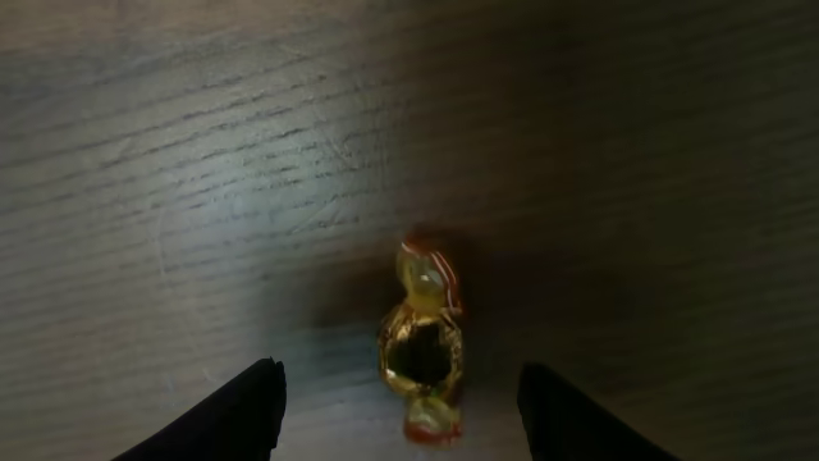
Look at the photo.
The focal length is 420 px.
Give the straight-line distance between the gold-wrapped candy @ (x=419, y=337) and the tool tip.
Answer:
0.7 cm
